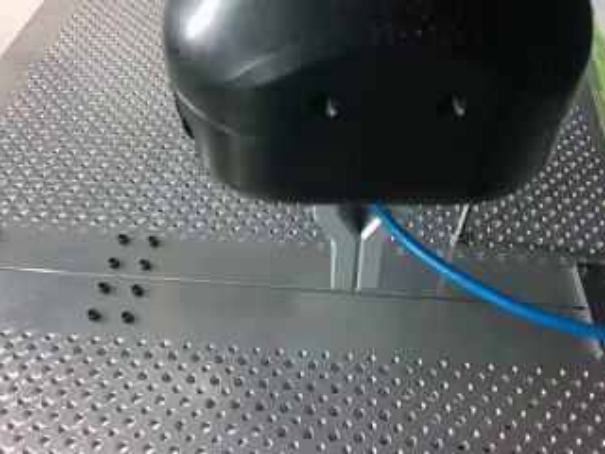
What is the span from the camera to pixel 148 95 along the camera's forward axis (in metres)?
0.744

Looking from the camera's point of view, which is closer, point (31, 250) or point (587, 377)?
point (587, 377)

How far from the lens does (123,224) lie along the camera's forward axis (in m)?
0.593

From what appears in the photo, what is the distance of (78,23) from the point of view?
0.862 metres

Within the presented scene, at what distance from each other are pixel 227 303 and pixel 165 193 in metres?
0.164

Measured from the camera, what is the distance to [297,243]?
1.894 feet

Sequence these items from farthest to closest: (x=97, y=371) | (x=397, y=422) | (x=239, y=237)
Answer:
(x=239, y=237), (x=97, y=371), (x=397, y=422)

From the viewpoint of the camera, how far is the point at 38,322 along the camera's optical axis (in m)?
0.512

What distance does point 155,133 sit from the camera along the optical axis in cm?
69.3

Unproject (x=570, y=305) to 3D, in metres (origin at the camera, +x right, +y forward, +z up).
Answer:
(0.248, 0.528, -0.073)

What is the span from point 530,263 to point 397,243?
0.426 feet

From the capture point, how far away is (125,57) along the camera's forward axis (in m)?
0.803

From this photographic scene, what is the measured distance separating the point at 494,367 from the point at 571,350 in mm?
73

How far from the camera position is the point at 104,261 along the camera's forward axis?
55.9 centimetres

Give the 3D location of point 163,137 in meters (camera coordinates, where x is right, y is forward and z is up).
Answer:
(-0.164, 0.689, 0.106)

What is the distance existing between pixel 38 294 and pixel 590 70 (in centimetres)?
74.0

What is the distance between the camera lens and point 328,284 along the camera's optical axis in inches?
21.29

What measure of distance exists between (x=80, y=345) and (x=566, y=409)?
16.08 inches

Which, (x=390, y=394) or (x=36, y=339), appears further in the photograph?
(x=36, y=339)

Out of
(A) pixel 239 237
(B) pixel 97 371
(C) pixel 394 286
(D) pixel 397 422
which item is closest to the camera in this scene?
(D) pixel 397 422

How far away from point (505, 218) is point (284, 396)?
12.00 inches

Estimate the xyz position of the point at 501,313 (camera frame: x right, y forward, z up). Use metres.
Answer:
(0.183, 0.521, -0.079)

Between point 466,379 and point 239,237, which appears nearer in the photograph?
point 466,379
